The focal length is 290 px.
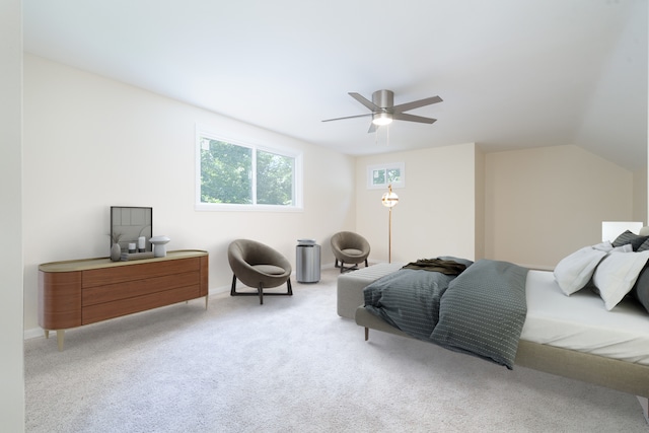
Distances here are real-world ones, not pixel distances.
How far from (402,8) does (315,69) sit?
1.10 m

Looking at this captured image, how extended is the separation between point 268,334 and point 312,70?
2.70 m

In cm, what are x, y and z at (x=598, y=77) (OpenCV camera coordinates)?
(287, -145, 305)

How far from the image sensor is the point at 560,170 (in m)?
6.05

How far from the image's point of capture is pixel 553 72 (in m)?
2.98

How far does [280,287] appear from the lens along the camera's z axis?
4.73m

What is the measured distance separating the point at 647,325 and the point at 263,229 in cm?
450

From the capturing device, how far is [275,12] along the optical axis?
2178 mm

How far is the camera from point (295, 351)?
2492 millimetres

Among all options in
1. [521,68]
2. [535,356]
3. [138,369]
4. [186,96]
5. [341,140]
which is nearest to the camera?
[535,356]

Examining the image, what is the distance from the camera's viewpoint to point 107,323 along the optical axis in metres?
3.12

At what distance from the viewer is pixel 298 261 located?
5070mm

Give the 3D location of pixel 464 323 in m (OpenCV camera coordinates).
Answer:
(0.90, 0.69, 1.87)

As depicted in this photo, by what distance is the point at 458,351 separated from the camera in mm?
1895

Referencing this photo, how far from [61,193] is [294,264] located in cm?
362

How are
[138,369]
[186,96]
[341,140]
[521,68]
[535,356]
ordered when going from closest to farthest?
[535,356] → [138,369] → [521,68] → [186,96] → [341,140]

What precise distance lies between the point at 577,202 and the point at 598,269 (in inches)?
195

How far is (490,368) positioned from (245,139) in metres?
4.38

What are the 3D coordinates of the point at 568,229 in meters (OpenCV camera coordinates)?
(5.02, 0.27, 6.01)

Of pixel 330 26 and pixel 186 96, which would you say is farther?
pixel 186 96

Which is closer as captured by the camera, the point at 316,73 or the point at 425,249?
the point at 316,73

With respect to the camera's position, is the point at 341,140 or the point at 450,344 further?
the point at 341,140

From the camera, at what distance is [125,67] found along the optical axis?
118 inches
